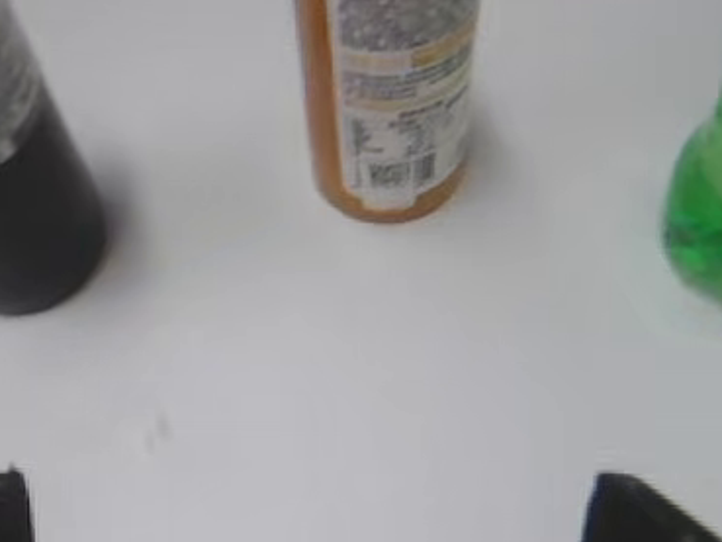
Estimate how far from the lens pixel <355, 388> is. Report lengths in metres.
Estimated at 0.291 m.
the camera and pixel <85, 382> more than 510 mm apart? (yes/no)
No
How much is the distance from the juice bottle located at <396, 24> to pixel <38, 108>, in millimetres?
Somewhere around 93 mm.
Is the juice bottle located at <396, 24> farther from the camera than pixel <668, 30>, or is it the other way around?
Pixel <668, 30> is more distant.
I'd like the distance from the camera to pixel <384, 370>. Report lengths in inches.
It's roughly 11.5 in from the lens.
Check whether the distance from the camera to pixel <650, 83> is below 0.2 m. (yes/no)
No
